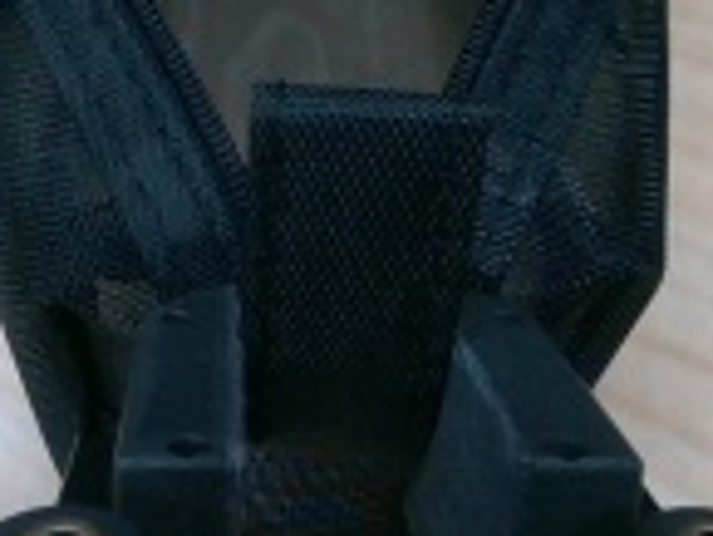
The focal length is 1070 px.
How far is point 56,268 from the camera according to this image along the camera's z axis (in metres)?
0.098

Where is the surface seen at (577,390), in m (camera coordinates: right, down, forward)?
(0.017, 0.010, 0.085)

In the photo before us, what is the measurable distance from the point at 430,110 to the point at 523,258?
0.86 inches

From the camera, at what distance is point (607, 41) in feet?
0.361

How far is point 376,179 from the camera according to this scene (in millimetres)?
87

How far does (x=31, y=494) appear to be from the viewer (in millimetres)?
150

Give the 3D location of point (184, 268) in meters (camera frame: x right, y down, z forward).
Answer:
(-0.016, 0.000, 0.095)

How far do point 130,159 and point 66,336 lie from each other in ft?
0.065

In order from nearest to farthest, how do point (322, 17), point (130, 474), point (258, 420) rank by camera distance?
1. point (130, 474)
2. point (258, 420)
3. point (322, 17)

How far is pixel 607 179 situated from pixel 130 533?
0.058 m

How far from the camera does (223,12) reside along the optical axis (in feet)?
0.716

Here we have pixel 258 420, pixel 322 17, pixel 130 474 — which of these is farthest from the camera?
pixel 322 17

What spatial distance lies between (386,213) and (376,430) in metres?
0.020

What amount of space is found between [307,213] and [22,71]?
35 mm

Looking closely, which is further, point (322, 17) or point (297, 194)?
point (322, 17)

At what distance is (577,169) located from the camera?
0.104 metres

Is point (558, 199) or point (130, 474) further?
point (558, 199)

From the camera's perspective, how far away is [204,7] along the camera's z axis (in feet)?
0.719

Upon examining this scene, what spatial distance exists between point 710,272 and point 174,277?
0.123 metres

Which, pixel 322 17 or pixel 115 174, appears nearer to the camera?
pixel 115 174

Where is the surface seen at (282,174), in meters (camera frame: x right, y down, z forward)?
(-0.006, -0.007, 0.086)

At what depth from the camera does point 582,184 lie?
10.3 cm

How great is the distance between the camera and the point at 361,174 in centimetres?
8.7
